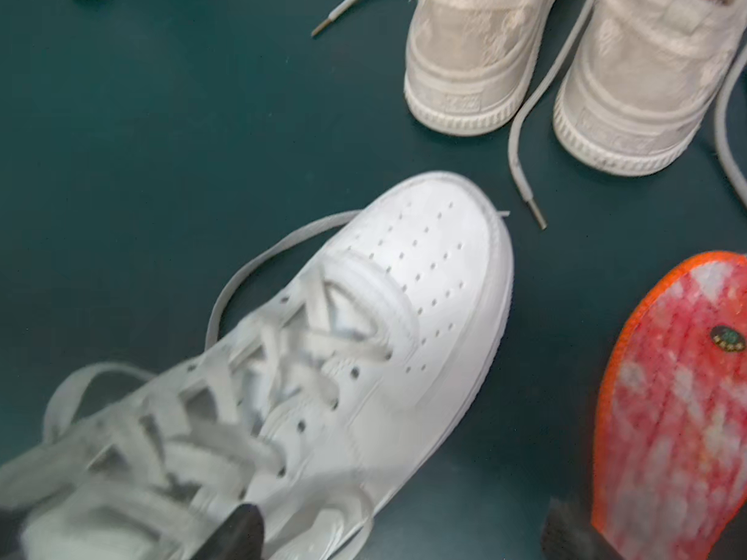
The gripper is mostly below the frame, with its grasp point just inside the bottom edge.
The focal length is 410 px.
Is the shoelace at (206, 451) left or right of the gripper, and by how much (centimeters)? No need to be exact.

Left by 6 centimeters.

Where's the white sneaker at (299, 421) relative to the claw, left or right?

Left.

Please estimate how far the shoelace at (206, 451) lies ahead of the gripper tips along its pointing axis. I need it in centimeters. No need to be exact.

3 centimeters.

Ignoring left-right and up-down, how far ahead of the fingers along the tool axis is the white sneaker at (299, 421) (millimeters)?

48 millimeters.

